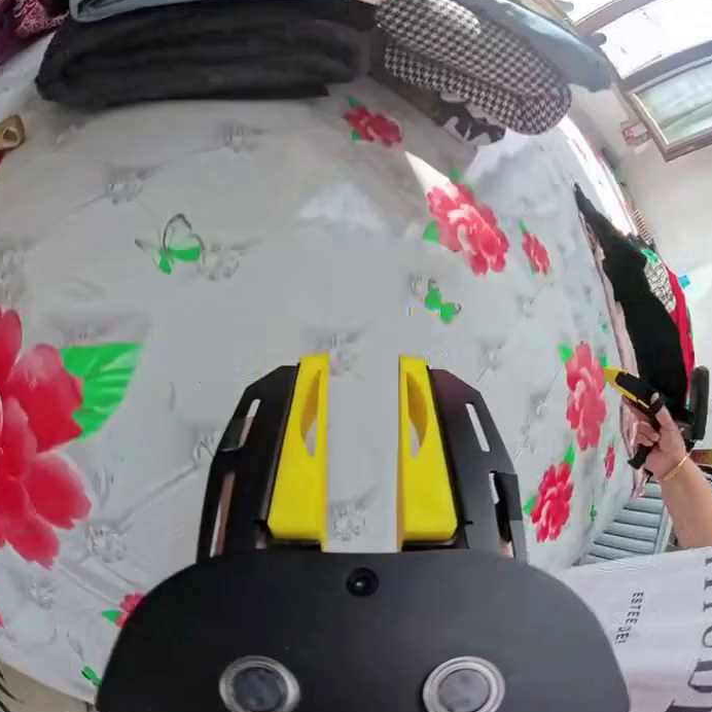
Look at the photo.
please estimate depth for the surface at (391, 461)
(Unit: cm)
24.2

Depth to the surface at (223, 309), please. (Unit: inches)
7.9

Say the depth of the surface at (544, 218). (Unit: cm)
46.0

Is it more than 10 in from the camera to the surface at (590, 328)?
Yep.

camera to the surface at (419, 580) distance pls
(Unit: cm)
4.5

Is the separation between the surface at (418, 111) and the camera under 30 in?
Yep.

